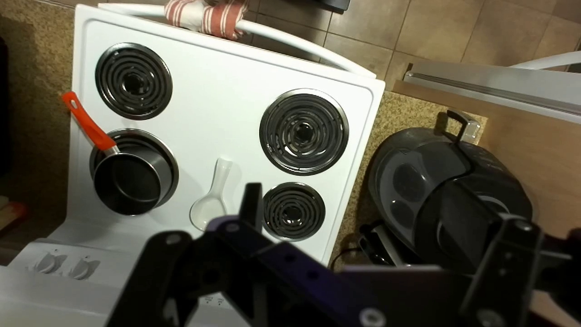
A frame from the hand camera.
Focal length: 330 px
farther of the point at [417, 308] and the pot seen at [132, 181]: The pot seen at [132, 181].
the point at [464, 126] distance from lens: 766mm.
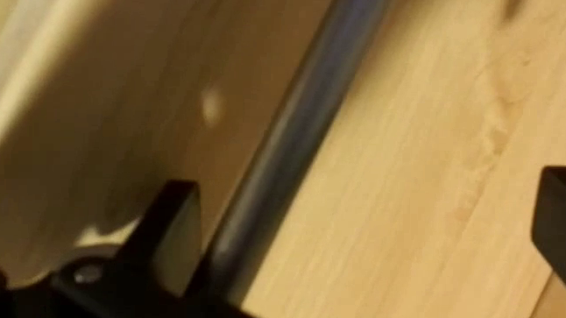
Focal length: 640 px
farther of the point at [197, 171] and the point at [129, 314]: The point at [197, 171].
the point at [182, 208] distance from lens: 134mm.
